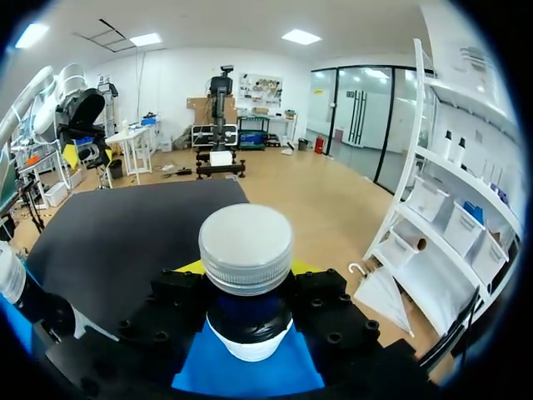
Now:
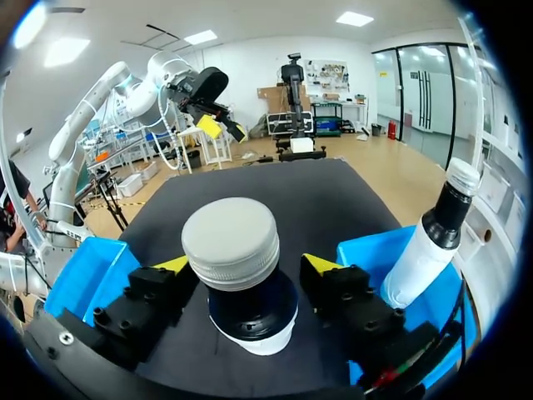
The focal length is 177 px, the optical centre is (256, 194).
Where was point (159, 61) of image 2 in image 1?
[65, 75]
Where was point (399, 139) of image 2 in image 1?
[326, 153]
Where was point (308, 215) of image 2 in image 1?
[170, 244]
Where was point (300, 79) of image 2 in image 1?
[227, 92]
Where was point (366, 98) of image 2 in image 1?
[296, 114]
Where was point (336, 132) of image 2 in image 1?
[260, 146]
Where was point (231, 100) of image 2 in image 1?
[160, 108]
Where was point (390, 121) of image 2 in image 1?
[318, 136]
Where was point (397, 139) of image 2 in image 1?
[324, 153]
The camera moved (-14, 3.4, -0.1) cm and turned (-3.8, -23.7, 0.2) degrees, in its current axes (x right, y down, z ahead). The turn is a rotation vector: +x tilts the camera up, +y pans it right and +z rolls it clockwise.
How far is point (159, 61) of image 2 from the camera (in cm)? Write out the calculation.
Same point in image 1: (65, 75)
Lens distortion: too large to triangulate
Estimated depth ~ 31.4 cm
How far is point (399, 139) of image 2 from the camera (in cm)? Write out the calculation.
Same point in image 1: (326, 153)
Lens distortion: too large to triangulate
Estimated depth ~ 290.3 cm
